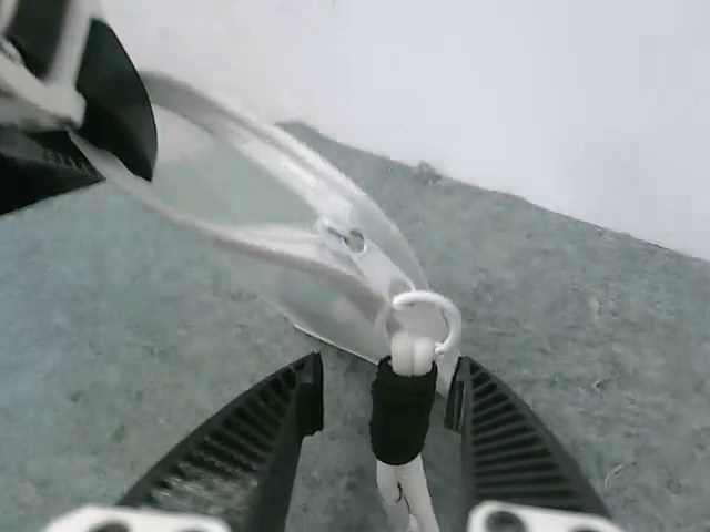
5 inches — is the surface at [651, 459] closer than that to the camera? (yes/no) No.
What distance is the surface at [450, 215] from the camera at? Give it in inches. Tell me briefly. 16.1 inches or so.
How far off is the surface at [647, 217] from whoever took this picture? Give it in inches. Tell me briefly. Depth: 15.6 inches.
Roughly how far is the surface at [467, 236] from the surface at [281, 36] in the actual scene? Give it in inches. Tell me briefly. It comes to 12.8 inches.
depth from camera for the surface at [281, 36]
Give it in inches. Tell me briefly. Looks like 21.5 inches.
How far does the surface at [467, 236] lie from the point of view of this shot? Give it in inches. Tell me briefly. It's about 15.1 inches away.
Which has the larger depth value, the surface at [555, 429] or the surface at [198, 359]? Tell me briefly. The surface at [198, 359], I'd say.
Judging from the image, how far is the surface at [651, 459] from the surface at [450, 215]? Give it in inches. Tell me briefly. Roughly 8.9 inches.
